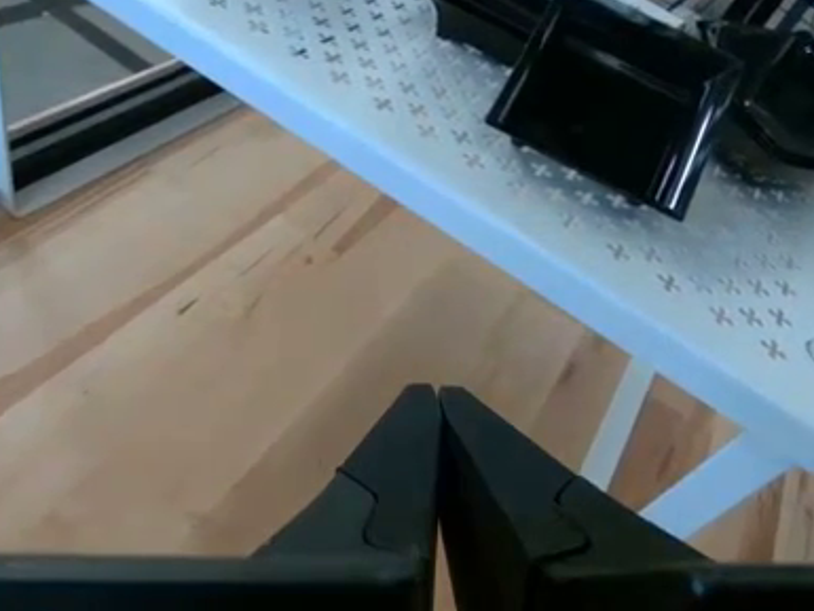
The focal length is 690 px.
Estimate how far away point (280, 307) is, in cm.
34.1
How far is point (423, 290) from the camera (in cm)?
37.9
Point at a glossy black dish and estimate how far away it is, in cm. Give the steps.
Pixel: (620, 87)
Endpoints: (526, 51), (710, 140)
Size in pixels = √((710 - 526)² + (140 - 51)²) = 204 px
Real size ≈ 6.2 cm
Distance from the camera = focal length × real size / size in pixels = 690 × 6.2 / 204 = 21.0 cm
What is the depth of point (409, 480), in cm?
7.2
